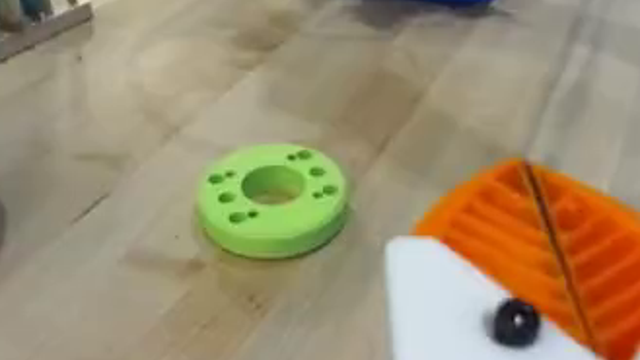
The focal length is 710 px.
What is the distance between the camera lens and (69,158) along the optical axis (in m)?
0.476

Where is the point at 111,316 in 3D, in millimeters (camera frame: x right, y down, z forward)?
(-105, 69, 370)

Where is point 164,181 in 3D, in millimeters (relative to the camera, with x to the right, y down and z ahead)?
(-98, 1, 455)

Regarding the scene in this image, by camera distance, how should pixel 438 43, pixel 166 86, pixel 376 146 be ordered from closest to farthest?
pixel 376 146, pixel 166 86, pixel 438 43

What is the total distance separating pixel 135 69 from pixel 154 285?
23.9cm

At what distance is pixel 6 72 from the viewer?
564 millimetres

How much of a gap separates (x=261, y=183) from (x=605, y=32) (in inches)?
14.37

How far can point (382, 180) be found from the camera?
1.489ft

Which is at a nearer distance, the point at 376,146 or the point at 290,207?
the point at 290,207

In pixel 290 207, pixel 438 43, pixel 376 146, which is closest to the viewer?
pixel 290 207

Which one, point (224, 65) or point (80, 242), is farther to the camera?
point (224, 65)

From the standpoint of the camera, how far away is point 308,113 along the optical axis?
1.686ft

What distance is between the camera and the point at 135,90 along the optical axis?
1.784ft

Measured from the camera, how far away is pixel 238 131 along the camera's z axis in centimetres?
49.7

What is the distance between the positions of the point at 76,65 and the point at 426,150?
0.293 m

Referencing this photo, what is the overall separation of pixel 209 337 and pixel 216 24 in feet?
1.143

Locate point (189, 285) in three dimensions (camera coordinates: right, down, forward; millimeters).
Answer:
(-69, 56, 386)

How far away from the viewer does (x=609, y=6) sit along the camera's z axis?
25.72 inches

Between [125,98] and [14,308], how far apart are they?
20.2 cm

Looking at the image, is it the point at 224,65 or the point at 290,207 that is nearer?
the point at 290,207

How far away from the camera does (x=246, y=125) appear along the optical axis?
50.4 cm

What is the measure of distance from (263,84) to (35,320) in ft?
0.818

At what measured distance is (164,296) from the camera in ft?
1.247
